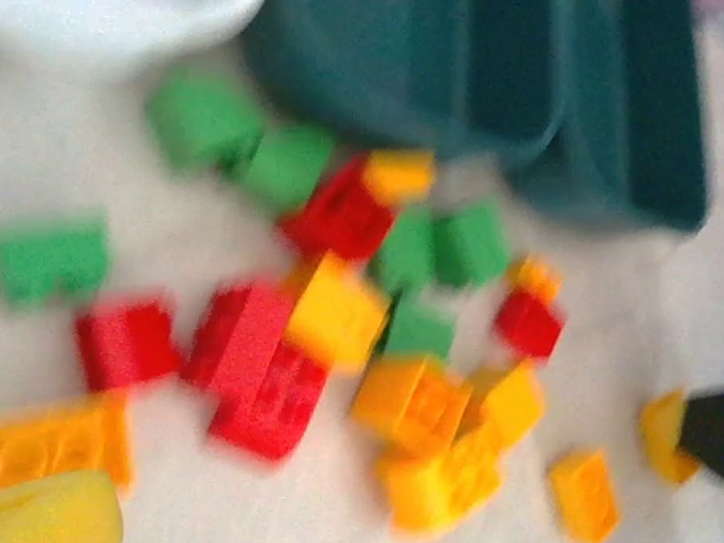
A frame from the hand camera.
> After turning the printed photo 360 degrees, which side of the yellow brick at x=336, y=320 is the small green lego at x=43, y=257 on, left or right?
Left
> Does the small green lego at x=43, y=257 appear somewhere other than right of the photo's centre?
Yes
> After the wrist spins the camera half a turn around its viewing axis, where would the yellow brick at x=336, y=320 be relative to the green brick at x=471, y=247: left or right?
Right
